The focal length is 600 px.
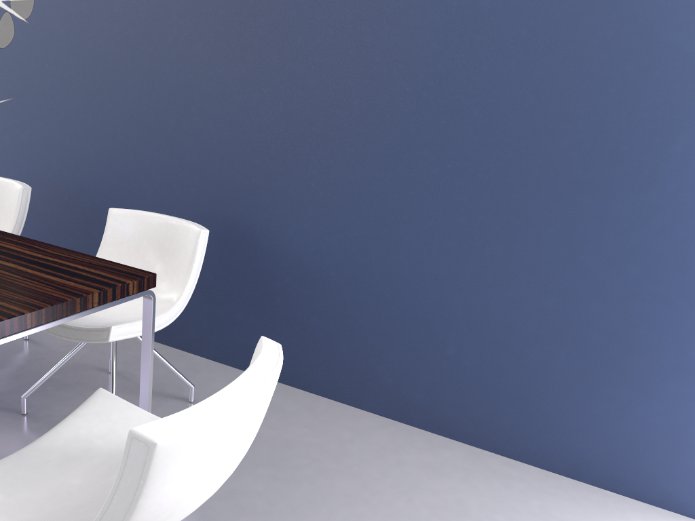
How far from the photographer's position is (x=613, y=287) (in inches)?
89.3

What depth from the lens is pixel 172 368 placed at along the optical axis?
261cm

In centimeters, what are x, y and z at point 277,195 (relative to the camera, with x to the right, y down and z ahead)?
(-32, -30, 278)

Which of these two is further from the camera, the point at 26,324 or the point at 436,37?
the point at 436,37

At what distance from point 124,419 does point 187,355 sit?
5.09 feet

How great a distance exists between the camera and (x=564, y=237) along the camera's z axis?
7.57 feet

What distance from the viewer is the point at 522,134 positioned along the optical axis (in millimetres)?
2298

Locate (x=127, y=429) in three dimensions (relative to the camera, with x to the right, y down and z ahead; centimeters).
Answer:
(-58, 45, 159)

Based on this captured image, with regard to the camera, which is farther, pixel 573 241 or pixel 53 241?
pixel 53 241

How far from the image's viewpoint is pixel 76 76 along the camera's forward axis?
3.13 m

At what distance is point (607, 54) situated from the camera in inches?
83.9

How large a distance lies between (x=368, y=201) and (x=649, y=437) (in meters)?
1.46

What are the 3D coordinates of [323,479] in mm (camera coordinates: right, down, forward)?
(-91, 826, 2264)

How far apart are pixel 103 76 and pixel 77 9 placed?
36 centimetres

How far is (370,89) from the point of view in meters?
2.51

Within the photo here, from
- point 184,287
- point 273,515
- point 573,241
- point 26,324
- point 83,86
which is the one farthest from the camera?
point 83,86

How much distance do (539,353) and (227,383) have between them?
1.45 meters

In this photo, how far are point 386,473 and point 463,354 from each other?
1.93ft

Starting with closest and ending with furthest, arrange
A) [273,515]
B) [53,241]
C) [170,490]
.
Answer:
[170,490] < [273,515] < [53,241]

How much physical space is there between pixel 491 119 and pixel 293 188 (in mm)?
929

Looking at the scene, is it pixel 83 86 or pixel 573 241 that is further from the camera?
pixel 83 86

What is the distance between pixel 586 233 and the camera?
227 centimetres

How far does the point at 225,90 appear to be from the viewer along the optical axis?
279 centimetres
